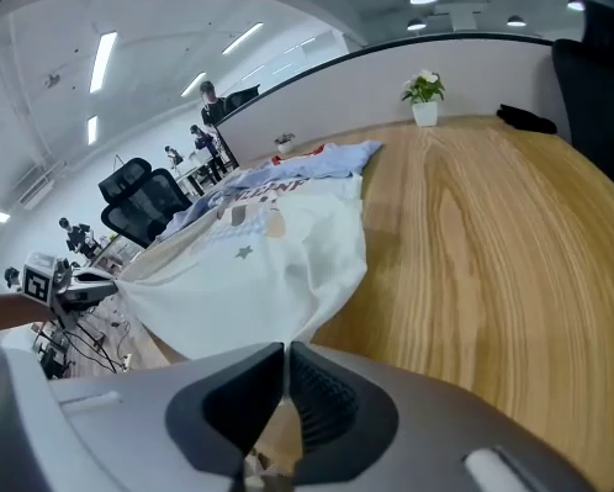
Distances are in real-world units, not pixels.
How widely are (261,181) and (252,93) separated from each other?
1190mm

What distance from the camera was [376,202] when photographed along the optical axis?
251 millimetres

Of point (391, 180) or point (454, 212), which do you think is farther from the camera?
point (391, 180)

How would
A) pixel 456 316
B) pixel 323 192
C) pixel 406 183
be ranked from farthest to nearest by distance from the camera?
pixel 323 192
pixel 406 183
pixel 456 316

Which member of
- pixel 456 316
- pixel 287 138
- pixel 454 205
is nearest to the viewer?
pixel 456 316

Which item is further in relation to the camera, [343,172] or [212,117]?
[212,117]

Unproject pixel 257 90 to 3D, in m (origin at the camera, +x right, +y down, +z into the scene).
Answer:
(-0.355, -1.190, 1.159)

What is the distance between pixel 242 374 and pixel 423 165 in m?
0.367

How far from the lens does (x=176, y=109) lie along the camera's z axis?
4366 millimetres

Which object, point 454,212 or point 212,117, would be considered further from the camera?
point 212,117

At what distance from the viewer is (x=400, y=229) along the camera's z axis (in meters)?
0.200

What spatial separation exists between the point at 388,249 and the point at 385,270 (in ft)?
0.089

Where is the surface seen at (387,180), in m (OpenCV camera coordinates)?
(0.131, -0.105, 0.285)

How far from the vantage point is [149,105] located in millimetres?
3522

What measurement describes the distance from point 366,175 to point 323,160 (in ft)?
0.488

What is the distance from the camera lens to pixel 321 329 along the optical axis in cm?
15.0

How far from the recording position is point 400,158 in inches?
13.00

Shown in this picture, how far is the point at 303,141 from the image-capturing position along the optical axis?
0.732m

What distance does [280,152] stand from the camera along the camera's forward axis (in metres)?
0.750

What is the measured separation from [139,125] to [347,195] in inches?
264.82

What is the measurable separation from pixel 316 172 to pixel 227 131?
72.5cm

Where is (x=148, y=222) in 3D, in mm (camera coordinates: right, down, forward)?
(-910, -144, 862)

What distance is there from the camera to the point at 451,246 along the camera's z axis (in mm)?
160
